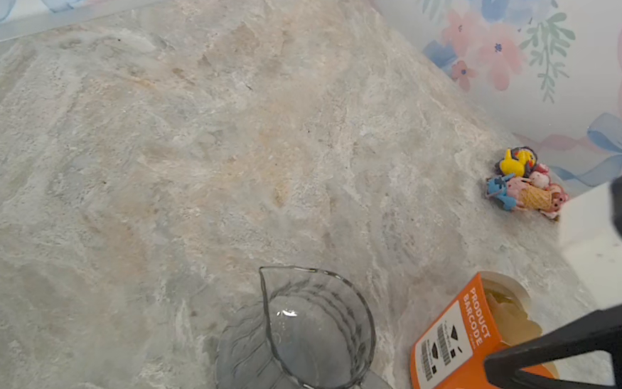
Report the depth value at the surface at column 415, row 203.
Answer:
0.548 metres.
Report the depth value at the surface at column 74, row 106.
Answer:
0.464 metres.
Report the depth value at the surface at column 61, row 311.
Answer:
0.368 metres.
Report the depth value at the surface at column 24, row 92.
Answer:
0.454 metres.
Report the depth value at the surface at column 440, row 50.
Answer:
0.773 metres.
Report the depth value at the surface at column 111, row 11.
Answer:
0.548 metres.
